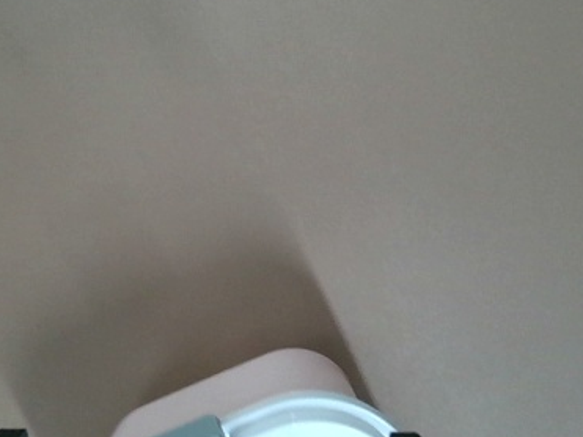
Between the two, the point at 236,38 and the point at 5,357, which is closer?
the point at 236,38

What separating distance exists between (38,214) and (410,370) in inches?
11.90

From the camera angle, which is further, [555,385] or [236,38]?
[555,385]

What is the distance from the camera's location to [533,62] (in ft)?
1.425

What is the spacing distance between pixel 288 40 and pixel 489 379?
295 millimetres

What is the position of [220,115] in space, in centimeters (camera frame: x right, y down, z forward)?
(-5.0, -7.2, 42.8)

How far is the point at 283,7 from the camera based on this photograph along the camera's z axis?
0.418 m

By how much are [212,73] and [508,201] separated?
0.755 feet

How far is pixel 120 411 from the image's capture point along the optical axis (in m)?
0.462

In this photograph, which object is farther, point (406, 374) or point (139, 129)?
point (406, 374)

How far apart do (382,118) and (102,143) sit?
0.199 m

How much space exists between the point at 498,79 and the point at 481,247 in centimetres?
12.0

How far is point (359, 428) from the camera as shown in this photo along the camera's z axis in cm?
31.3

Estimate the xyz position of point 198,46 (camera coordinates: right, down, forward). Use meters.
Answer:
(-0.064, -0.119, 0.419)

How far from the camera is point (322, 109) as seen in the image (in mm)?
432

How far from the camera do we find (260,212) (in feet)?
1.449

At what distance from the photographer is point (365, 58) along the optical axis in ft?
1.402

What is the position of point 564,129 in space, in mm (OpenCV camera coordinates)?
(192, -62, 444)

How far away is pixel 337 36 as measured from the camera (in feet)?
1.390

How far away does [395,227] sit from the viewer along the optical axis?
449mm

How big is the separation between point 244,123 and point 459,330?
22.3cm
